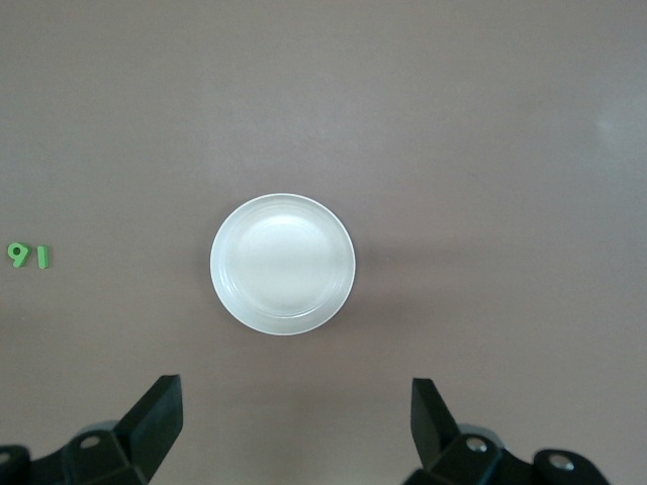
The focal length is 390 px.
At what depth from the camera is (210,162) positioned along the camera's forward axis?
53.7 cm

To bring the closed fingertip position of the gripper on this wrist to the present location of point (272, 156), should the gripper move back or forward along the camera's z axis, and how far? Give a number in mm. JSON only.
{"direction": "forward", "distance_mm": 374}

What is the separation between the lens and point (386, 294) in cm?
56.8

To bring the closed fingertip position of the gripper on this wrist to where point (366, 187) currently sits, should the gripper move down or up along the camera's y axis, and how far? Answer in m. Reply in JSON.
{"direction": "up", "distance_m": 0.139}

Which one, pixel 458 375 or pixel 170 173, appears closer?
pixel 170 173

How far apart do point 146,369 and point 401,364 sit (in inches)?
14.99

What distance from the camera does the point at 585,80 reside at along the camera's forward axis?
53.1 centimetres

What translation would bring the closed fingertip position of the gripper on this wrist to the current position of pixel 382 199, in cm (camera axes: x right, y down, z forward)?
(9.0, -12.2, 38.5)

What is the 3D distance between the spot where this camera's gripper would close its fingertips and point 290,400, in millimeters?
461

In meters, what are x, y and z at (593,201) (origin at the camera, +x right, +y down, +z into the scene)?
(0.383, -0.061, 0.555)

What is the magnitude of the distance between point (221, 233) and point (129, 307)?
181 mm

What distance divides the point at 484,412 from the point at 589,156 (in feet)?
1.332

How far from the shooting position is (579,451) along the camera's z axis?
1.981 feet

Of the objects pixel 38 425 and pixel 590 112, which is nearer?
pixel 590 112

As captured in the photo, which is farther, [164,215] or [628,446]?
[628,446]

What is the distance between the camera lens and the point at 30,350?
0.570 m

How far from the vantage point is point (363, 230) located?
0.555 meters

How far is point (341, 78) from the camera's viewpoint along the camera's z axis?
525mm

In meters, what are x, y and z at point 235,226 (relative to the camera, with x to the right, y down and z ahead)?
(-0.125, -0.024, 0.538)

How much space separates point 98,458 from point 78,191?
1.771 feet

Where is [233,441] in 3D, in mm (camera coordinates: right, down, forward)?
(-143, 302, 595)

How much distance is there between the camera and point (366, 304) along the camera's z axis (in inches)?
22.43

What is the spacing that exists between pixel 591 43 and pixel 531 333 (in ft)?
1.353

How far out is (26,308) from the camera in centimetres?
56.1

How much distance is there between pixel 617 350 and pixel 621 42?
439 millimetres
